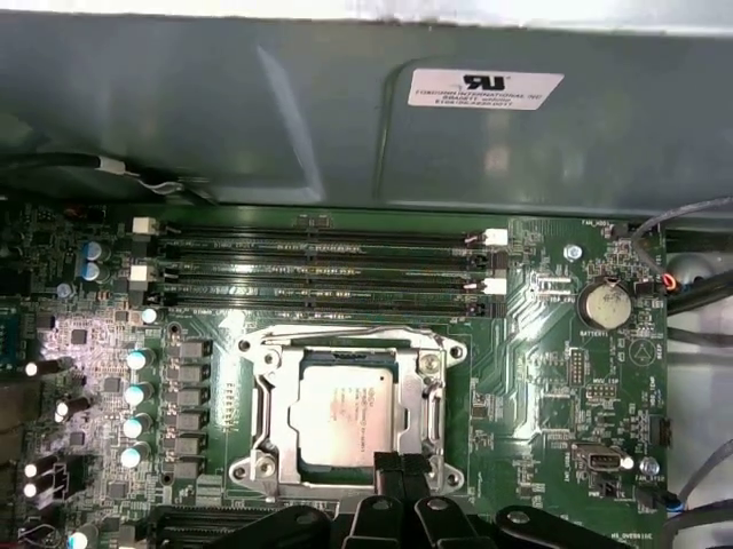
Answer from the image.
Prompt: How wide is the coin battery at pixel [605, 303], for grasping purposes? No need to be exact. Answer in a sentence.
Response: I'd estimate 24 mm.

